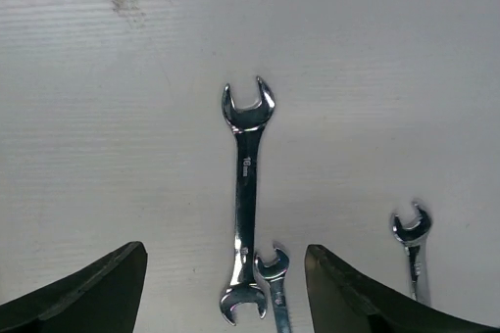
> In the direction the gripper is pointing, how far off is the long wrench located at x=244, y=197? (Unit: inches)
3 in.
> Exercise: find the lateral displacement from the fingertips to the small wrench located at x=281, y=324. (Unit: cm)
Right: 4 cm.
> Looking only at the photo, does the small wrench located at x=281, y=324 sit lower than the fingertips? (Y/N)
Y.
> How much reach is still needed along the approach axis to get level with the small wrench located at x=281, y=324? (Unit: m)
0.03 m.
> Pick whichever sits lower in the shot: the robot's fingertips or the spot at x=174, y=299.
The spot at x=174, y=299.
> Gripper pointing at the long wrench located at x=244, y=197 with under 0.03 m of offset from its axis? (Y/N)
N.
